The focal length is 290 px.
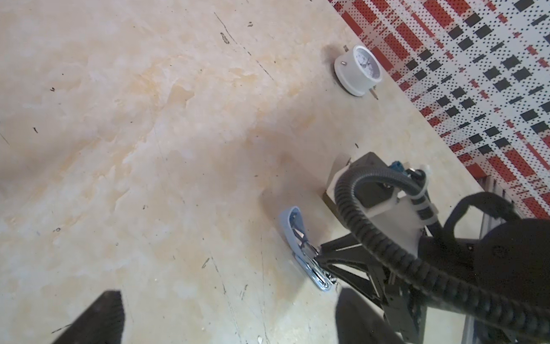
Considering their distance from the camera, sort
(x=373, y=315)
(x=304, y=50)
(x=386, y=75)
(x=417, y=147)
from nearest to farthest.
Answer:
(x=373, y=315), (x=304, y=50), (x=417, y=147), (x=386, y=75)

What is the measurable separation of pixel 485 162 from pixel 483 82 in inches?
7.36

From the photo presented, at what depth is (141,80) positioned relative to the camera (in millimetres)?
331

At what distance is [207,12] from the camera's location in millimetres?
442

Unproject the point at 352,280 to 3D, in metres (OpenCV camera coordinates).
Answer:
(0.078, 0.106, 0.338)

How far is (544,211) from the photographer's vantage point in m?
0.78

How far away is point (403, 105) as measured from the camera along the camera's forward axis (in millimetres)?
690

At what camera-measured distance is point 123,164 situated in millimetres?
285

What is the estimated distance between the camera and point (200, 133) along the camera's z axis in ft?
1.16

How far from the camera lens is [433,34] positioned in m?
0.69

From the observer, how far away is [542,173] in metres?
0.74

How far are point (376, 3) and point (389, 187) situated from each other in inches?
24.53

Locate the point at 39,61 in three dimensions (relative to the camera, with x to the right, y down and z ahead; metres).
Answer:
(-0.255, -0.112, 0.267)

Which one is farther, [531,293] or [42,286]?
[42,286]

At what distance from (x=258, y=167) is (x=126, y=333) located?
0.23 meters

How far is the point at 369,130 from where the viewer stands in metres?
0.57

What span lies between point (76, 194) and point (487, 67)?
0.80m

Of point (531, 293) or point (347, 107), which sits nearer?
point (531, 293)

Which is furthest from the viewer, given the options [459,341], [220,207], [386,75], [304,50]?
[386,75]

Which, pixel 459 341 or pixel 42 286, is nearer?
pixel 42 286

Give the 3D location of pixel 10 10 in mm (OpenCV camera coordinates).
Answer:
(-294, -168, 263)

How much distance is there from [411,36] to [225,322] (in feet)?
2.33

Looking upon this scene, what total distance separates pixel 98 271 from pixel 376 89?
607 millimetres
